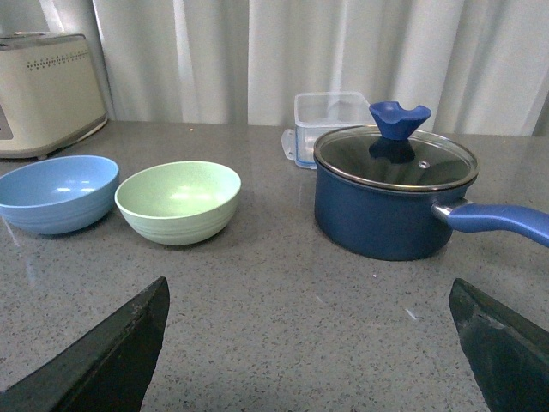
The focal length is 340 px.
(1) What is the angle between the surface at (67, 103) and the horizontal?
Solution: about 88 deg
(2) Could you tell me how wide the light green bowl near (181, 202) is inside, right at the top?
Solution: about 4.7 inches
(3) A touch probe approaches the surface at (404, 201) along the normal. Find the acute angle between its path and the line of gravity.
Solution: about 82 deg
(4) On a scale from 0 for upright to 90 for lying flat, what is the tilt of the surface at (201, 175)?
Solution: about 18 deg
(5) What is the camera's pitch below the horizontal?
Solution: about 30 deg
